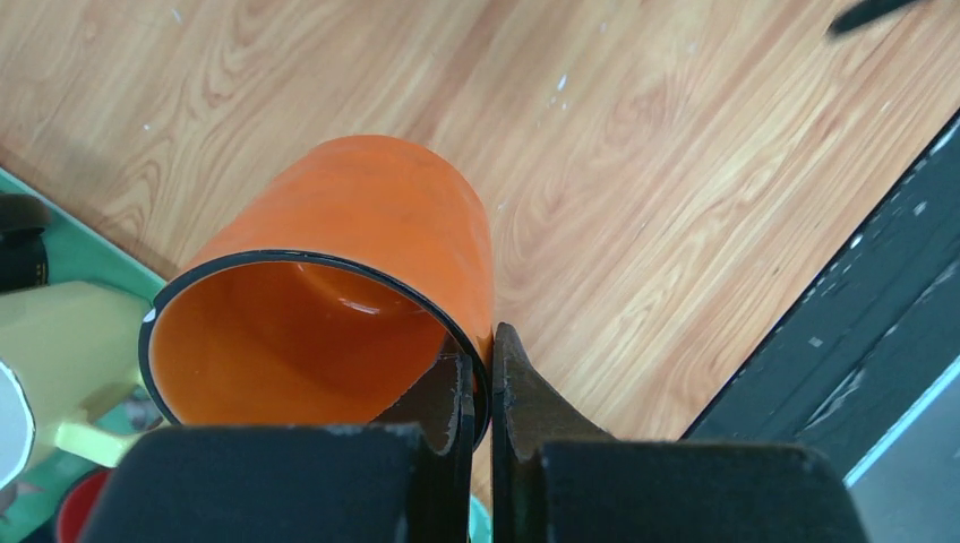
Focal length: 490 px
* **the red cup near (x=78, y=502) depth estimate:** 9.4 in
